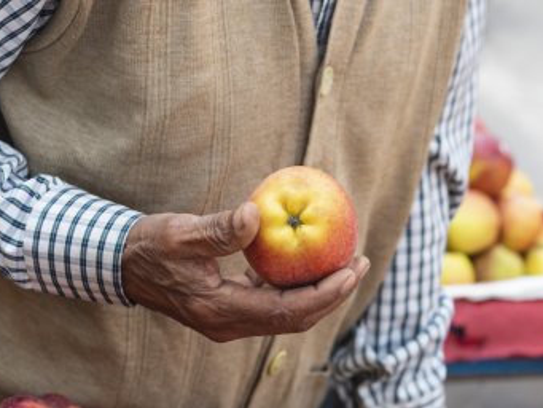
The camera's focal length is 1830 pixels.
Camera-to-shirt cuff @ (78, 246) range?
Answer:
132 centimetres
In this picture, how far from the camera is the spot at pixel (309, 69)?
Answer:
141 centimetres
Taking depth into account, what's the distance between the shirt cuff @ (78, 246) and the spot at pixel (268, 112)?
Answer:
19 centimetres
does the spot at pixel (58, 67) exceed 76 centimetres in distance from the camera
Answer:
yes
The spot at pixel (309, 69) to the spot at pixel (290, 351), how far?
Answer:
27 centimetres
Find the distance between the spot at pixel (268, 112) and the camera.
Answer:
139 centimetres
